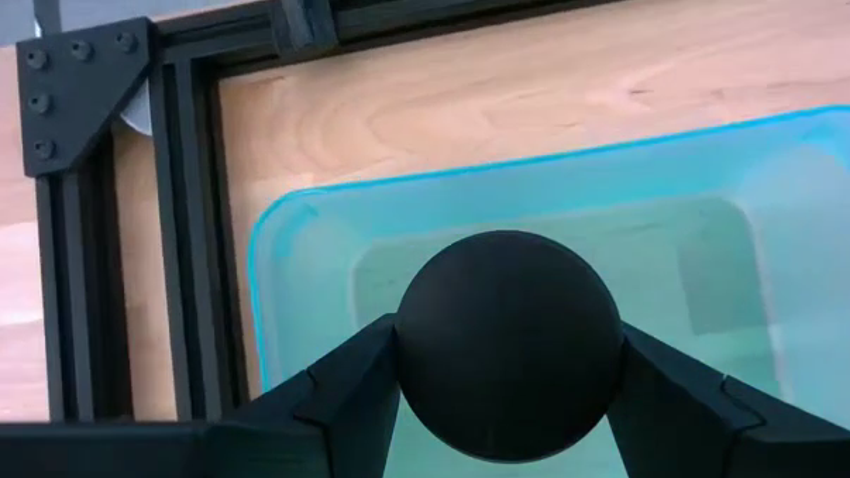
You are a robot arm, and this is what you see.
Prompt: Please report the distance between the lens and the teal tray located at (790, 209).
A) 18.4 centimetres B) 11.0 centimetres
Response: A

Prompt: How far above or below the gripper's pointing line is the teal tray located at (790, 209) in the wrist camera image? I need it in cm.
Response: Up 1.0 centimetres.

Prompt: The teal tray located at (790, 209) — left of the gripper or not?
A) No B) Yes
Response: A

